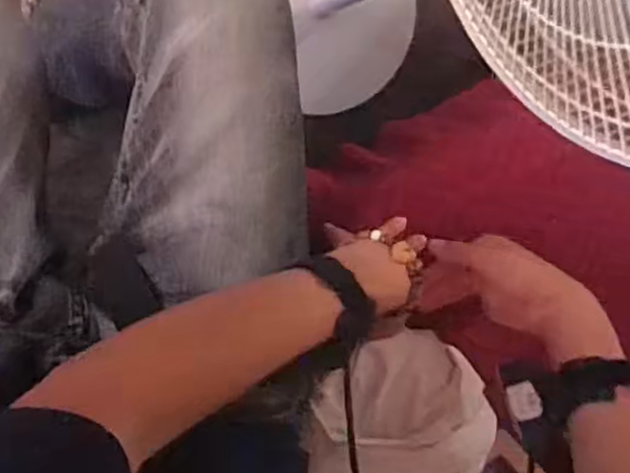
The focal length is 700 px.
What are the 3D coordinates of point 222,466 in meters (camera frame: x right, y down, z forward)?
(-0.064, 0.158, 0.484)

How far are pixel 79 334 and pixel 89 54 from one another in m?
0.436

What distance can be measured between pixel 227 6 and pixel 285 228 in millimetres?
172

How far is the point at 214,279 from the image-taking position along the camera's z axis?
1.649 ft

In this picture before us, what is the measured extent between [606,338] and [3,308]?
47.2cm

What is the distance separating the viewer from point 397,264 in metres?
0.527

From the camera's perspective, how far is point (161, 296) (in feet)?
1.630

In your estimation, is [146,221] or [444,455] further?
[444,455]

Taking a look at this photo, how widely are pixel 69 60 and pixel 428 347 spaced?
508 millimetres

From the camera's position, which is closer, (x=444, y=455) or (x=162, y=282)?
(x=162, y=282)

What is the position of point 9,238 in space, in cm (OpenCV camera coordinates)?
(-22.6, 0.2, 49.7)

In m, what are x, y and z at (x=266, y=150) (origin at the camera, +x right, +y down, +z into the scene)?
(-0.037, -0.065, 0.526)

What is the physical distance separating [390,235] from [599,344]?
0.193 meters

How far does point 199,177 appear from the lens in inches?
20.44

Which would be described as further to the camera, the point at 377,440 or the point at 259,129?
the point at 377,440

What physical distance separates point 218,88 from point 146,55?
7.5 centimetres

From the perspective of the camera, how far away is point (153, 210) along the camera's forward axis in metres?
0.526

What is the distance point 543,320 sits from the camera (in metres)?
0.633

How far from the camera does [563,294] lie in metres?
0.616

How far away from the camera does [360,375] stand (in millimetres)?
641

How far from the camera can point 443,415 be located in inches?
26.72
